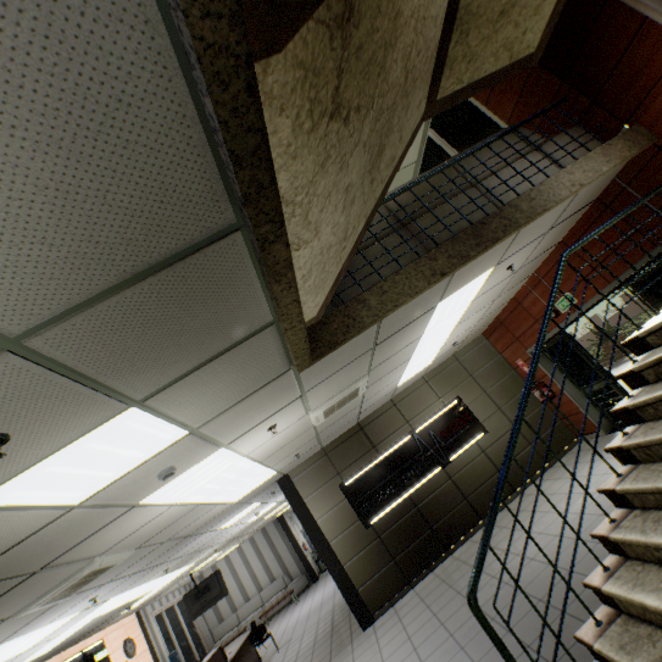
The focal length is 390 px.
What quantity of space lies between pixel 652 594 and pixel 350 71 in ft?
11.2

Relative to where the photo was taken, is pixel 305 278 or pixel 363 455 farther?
pixel 363 455

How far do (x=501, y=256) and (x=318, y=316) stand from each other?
9.09 ft

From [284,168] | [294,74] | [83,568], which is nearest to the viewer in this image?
[294,74]

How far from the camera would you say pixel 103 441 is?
100 inches

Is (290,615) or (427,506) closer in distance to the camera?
(427,506)

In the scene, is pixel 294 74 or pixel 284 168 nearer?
pixel 294 74

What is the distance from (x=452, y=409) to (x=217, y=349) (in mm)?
7905

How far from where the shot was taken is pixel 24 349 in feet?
5.17

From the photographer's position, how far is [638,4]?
3929 millimetres

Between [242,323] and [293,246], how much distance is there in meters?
0.57

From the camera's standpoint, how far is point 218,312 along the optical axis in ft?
7.02

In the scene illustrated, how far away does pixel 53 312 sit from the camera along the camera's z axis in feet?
4.90

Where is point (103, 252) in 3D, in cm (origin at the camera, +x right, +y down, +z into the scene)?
(-81, -28, 141)

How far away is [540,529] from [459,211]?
5.17 m

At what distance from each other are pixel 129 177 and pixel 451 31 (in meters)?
4.10

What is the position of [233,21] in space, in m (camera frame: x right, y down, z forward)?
(-0.24, -0.78, 0.97)

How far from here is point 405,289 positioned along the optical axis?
12.2 ft

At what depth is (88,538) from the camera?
13.0ft

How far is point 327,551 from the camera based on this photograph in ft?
26.9

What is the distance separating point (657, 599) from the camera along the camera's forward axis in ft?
7.22

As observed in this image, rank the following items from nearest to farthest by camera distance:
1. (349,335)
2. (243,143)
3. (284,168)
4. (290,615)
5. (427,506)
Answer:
1. (243,143)
2. (284,168)
3. (349,335)
4. (427,506)
5. (290,615)

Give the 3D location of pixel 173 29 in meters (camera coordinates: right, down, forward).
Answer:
(-0.41, -0.78, 1.00)
